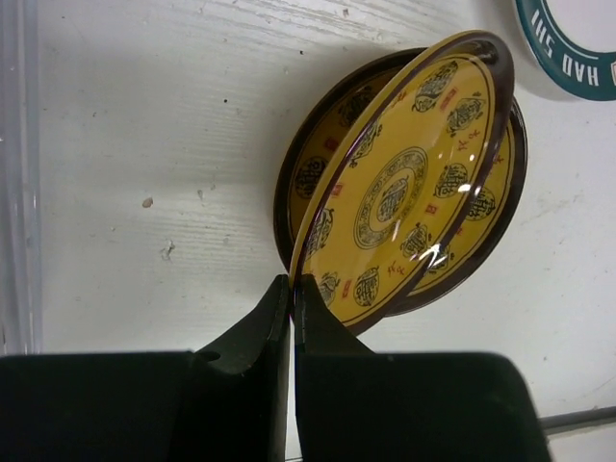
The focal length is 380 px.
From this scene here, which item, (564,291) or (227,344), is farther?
(564,291)

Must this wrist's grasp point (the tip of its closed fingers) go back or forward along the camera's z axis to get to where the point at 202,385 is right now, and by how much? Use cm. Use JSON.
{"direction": "back", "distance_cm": 11.2}

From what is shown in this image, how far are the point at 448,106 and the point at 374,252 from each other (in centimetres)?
8.0

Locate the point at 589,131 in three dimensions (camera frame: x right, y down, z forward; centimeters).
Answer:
(18.2, -6.7, 24.4)

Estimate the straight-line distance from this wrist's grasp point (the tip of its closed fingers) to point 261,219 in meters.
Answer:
0.062

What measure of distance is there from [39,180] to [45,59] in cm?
4.9

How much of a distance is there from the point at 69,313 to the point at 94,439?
0.195 metres

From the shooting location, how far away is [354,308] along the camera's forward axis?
0.664ft

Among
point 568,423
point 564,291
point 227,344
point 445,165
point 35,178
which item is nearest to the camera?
point 227,344

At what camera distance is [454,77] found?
0.167 meters

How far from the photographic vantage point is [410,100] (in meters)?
0.166

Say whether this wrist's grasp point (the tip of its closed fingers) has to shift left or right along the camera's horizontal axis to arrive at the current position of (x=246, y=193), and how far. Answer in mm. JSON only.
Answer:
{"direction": "left", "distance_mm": 27}

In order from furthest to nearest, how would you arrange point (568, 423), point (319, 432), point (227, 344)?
point (568, 423)
point (227, 344)
point (319, 432)

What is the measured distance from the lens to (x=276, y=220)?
0.601 feet

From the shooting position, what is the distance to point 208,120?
172mm

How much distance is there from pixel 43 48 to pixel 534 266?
12.66 inches

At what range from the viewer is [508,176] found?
216mm

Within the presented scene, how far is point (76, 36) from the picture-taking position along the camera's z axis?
144 mm

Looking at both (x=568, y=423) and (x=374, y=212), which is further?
(x=568, y=423)

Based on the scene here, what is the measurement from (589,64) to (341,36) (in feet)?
0.474

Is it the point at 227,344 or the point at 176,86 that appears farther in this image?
the point at 176,86

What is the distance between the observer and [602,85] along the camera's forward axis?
21.2 centimetres

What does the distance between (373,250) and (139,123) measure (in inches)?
5.01

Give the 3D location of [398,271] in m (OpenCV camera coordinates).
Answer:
(0.049, 0.021, 0.209)

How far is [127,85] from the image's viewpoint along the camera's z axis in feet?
0.511

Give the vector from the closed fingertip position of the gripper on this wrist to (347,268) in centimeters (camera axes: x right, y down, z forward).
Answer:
(2.5, -0.2, 4.5)

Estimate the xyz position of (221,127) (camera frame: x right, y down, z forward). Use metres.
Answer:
(-0.040, -0.049, 0.175)
